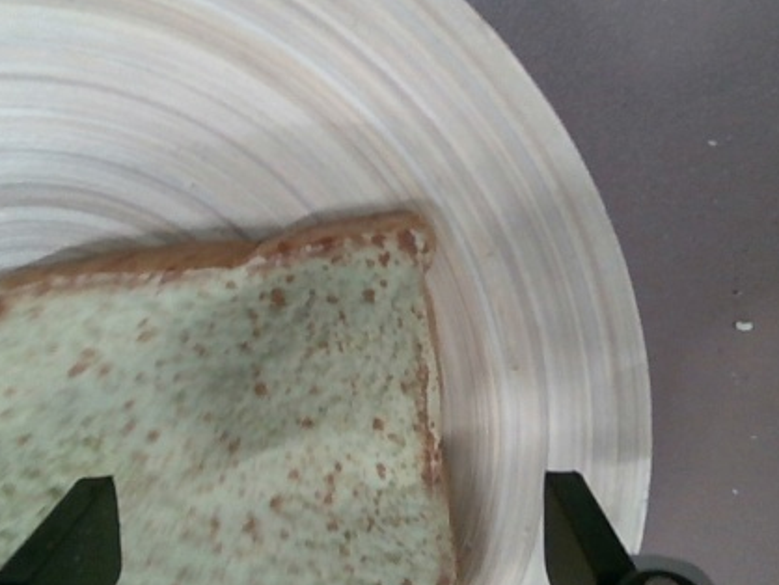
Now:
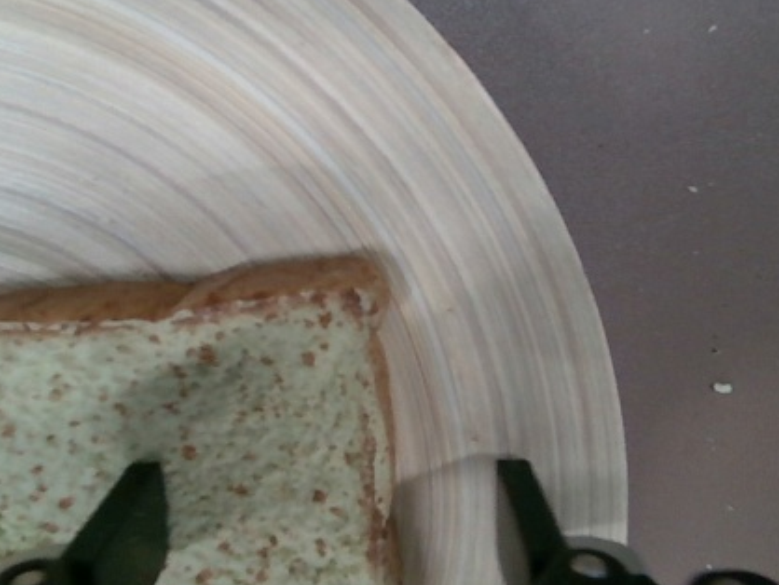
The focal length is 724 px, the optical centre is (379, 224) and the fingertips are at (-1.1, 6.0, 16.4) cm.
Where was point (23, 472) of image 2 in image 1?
[117, 406]
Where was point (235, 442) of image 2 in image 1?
[303, 377]
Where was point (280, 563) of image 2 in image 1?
[345, 487]
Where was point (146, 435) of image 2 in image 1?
[222, 373]
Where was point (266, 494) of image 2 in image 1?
[330, 425]
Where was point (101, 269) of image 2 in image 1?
[183, 227]
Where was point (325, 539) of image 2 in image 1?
[384, 463]
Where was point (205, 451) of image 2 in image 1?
[275, 387]
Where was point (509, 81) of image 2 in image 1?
[539, 49]
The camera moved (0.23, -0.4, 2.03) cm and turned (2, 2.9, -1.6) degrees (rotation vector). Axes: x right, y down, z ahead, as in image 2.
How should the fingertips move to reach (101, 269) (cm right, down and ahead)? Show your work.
Same point in image 1: (183, 227)
Lens distortion: small
Corrected for the turn = (183, 227) rotated by (-2, -2.9, 1.6) degrees = (143, 246)
Disparity in x = 143 - 101 = 42 px
Pixels from centre = 143 - 379 = -236 px
Depth = (focal length * move right - pixels from centre * move ahead) / disparity = (724 * 0.23 - (-236) * 2.03) / 42 = (166.52 - (-479.08)) / 42 = 645.6 / 42 = 15.4 cm
Right of the camera = (x - centre x) * depth / focal length = (101 - 379) * 15.4 / 724 = -5.9 cm
Down from the camera = (y - centre y) * depth / focal length = (269 - 224) * 15.4 / 724 = 1.0 cm
From the fingertips = (right, down, depth) - fingertips = (-5.9, 1.0, 15.4) - (-1.1, 6.0, 16.4) = (-4.8, -5.0, -1.0) cm
Would closing now pinch that exact spot? no
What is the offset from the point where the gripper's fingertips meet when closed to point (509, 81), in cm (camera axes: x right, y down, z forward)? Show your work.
Same point in image 1: (539, 49)
Lens distortion: small
Corrected for the turn = (539, 49) rotated by (-2, -2.9, 1.6) degrees = (504, 81)
Disparity in x = 504 - 509 = -5 px, too small to triangulate
Depth by eye: about 17.0 cm
Right of the camera = (x - centre x) * depth / focal length = (509 - 379) * 17.0 / 724 = 3.1 cm
Down from the camera = (y - centre y) * depth / focal length = (81 - 224) * 17.0 / 724 = -3.4 cm
From the fingertips = (right, down, depth) - fingertips = (3.1, -3.4, 17.0) - (-1.1, 6.0, 16.4) = (4.2, -9.4, 0.6) cm
Would closing now pinch that exact spot? no
